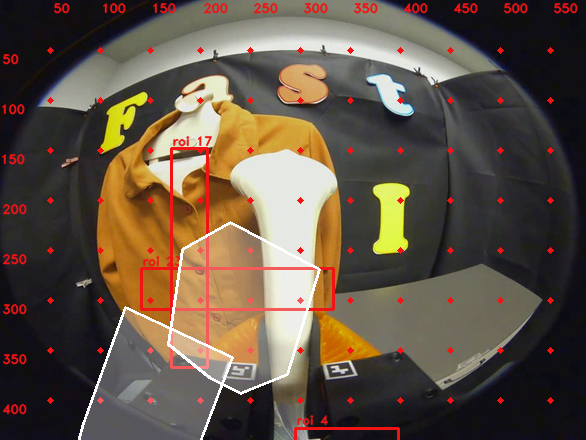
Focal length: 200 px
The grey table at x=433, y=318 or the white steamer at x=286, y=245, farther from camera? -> The grey table
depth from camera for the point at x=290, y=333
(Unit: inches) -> 4.0 inches
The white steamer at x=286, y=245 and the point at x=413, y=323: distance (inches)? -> 12.3 inches
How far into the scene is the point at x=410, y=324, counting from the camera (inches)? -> 9.9 inches
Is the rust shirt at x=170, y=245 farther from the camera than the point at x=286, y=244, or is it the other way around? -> The rust shirt at x=170, y=245
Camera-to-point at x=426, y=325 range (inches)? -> 9.3 inches
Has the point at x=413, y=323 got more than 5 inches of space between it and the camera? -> Yes
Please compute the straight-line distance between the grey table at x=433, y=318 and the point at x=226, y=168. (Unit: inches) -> 16.9 inches
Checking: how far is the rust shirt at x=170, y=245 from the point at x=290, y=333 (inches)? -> 9.1 inches
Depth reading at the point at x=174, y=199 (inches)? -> 9.3 inches
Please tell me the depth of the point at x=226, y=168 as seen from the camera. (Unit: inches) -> 9.1 inches
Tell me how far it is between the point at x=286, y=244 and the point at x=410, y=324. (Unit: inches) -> 12.1 inches
